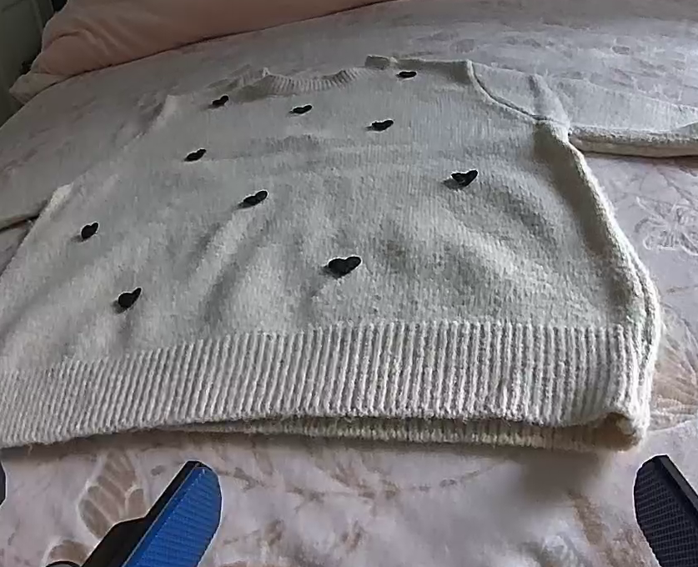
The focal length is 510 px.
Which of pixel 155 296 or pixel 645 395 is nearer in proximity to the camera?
pixel 645 395

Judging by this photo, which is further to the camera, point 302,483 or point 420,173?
point 420,173

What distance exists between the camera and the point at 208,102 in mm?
658

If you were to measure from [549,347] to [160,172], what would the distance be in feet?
1.417

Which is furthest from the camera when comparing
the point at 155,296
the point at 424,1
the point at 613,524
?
the point at 424,1

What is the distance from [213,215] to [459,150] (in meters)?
0.232

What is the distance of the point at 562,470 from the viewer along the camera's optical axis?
0.765 feet

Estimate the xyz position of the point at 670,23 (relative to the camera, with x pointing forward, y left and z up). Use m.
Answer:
(0.873, -0.672, 0.596)

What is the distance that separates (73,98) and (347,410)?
893 millimetres

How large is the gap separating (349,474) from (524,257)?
19.6 cm

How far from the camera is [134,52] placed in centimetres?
101.0

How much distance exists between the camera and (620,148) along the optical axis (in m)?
0.444

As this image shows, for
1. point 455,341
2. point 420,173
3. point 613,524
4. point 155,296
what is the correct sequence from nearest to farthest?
1. point 613,524
2. point 455,341
3. point 155,296
4. point 420,173

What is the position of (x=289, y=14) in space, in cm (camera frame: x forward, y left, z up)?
(103.0, 14.7, 59.1)

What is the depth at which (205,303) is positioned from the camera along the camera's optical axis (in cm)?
35.6

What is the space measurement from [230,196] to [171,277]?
0.359 feet

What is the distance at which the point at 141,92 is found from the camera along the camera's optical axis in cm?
77.5

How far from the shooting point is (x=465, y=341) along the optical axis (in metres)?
0.300

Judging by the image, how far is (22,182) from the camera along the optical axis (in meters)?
0.600

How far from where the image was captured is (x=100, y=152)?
611 millimetres

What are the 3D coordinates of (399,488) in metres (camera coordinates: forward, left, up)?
(0.242, -0.023, -0.101)

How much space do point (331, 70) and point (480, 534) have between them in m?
0.639
